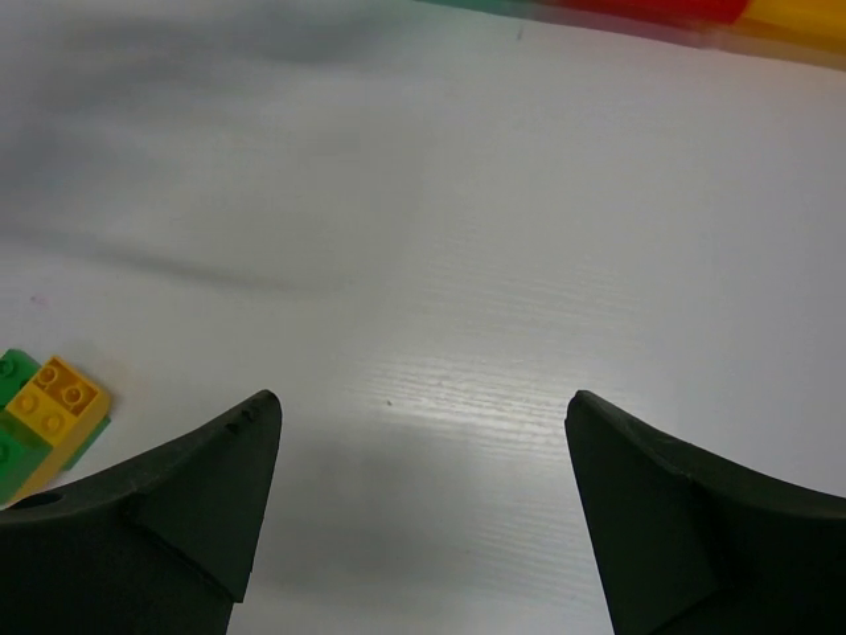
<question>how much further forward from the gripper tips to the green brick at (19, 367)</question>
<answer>77 millimetres or so.</answer>
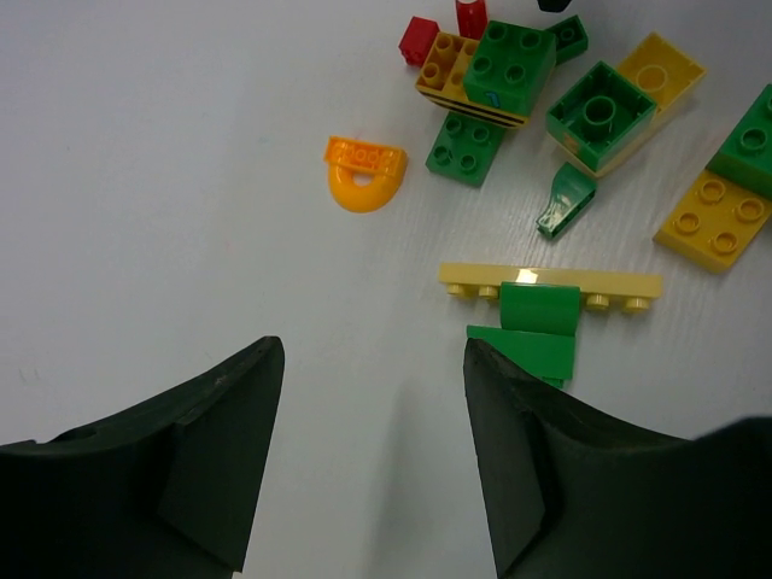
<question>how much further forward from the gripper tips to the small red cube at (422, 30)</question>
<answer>197 millimetres or so.</answer>
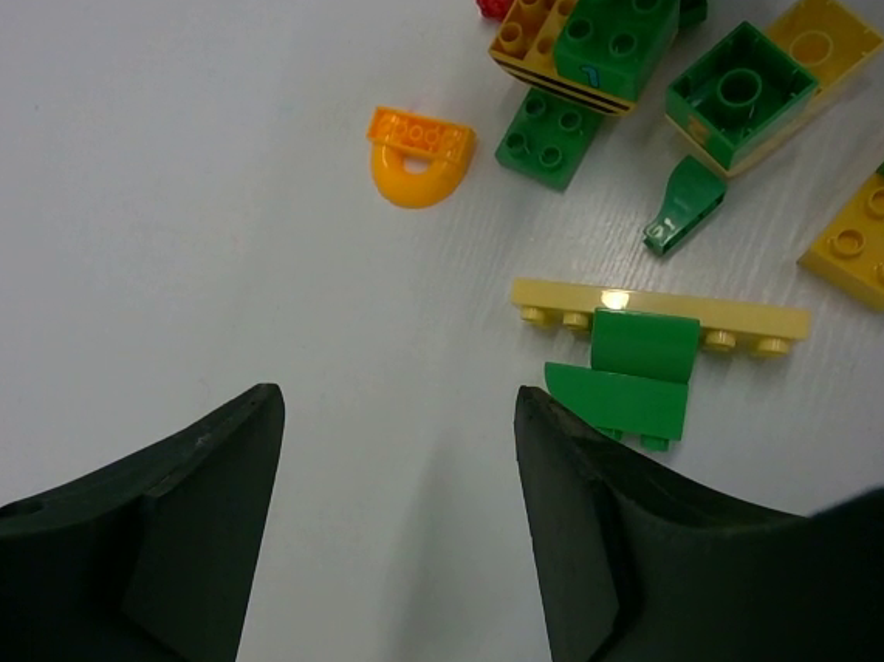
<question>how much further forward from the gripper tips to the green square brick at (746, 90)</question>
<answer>104 millimetres or so.</answer>
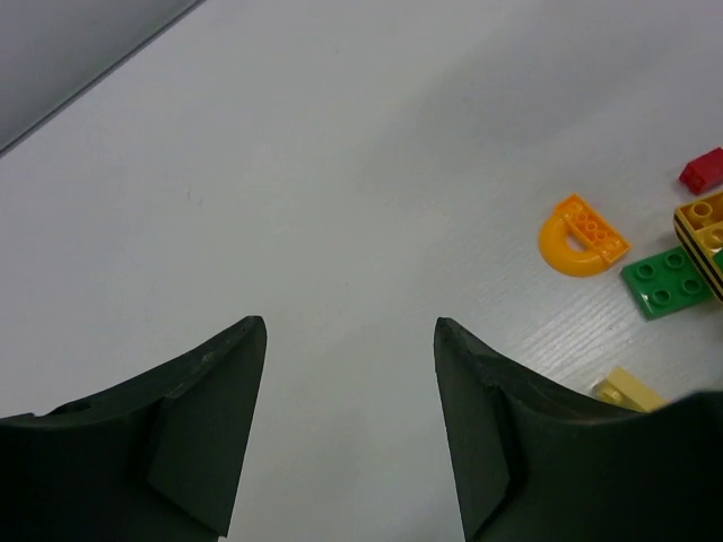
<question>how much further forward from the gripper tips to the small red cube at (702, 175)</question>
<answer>121 millimetres or so.</answer>
